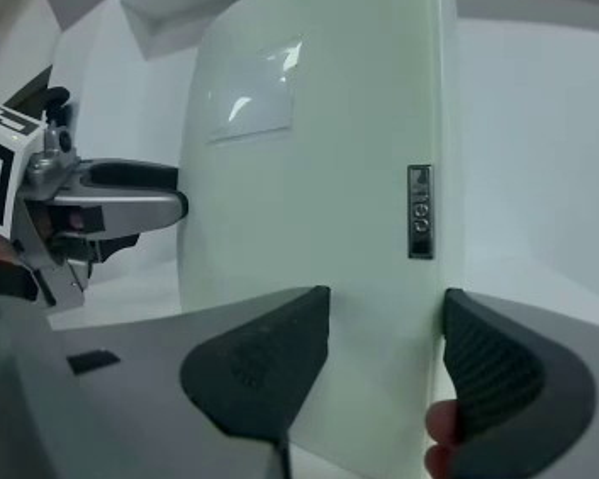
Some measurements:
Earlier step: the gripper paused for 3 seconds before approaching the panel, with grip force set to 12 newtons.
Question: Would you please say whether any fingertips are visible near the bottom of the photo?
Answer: Yes, near the right gripper jaw.

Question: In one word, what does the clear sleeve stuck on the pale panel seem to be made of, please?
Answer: Plastic

Question: Which is farther away in this picture, the spot at (326, 231) or the spot at (481, 194)? Reply in plain English.
Answer: When the spot at (326, 231) and the spot at (481, 194) are compared by camera distance, the farther is the spot at (481, 194).

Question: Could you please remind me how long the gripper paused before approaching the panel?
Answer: It paused for 3 seconds.

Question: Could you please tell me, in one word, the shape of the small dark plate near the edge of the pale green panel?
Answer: Rectangular

